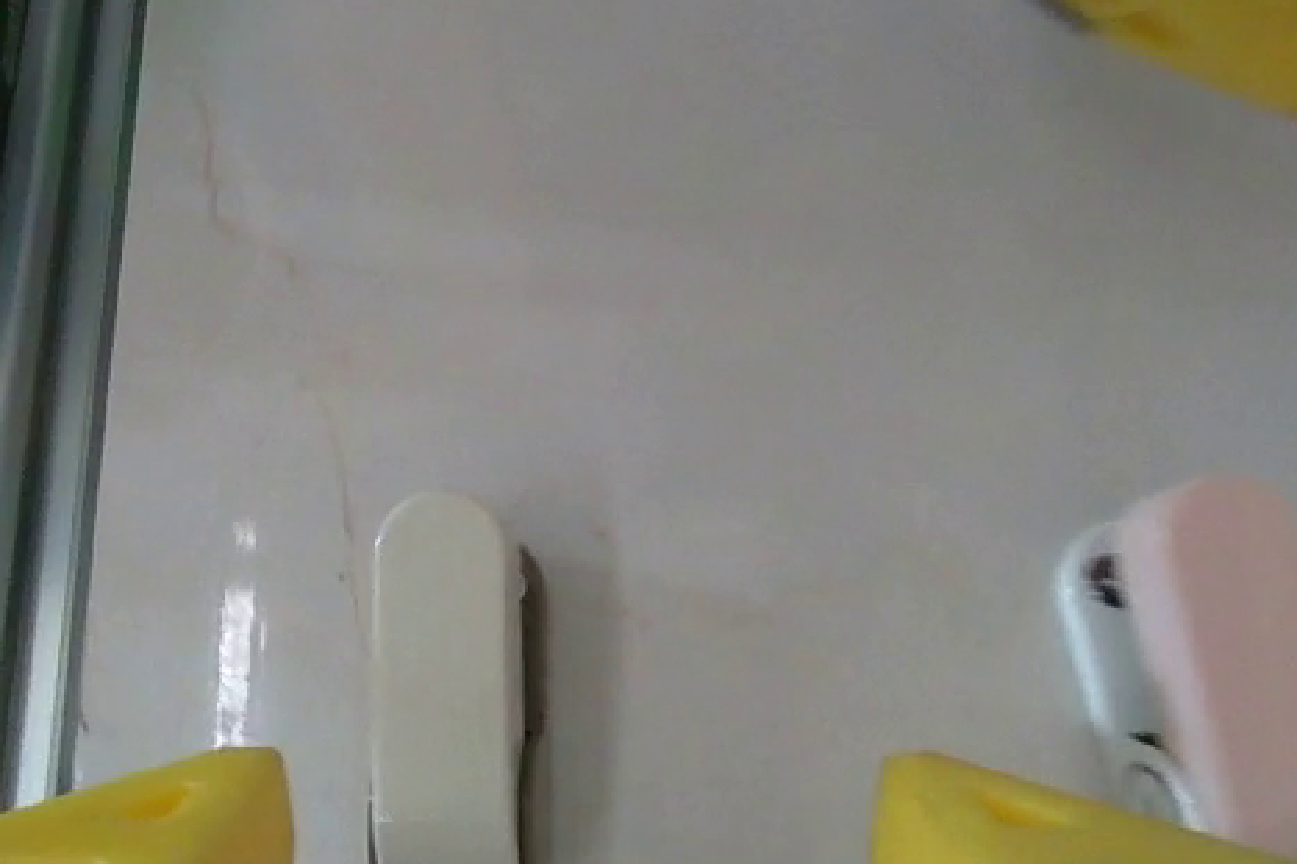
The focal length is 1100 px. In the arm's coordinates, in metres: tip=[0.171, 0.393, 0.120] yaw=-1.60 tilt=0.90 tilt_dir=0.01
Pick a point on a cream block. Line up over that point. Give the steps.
Cream block: pixel (448, 690)
Where the gripper would land: (610, 859)
Gap right in the image ≈ -0.026 m
Gap up in the image ≈ 0.024 m
Image right, in the arm's axes = (cos(yaw), sin(yaw)) = (cos(-1.60), sin(-1.60)) = (-0.029, -1.000)
Image up, in the arm's axes = (-sin(yaw), cos(yaw)) = (1.000, -0.029)
Move = gap right * image right + gap up * image up = -0.026 * (-0.029, -1.000) + 0.024 * (1.000, -0.029) = (0.025, 0.025) m
Goal = tip + move = (0.171, 0.393) + (0.025, 0.025) = (0.196, 0.418) m
Distance to move = sqrt(0.025^2 + 0.025^2) = 0.035 m
Lined up already (within 0.02 m)? 0.035 >= 0.02, so no
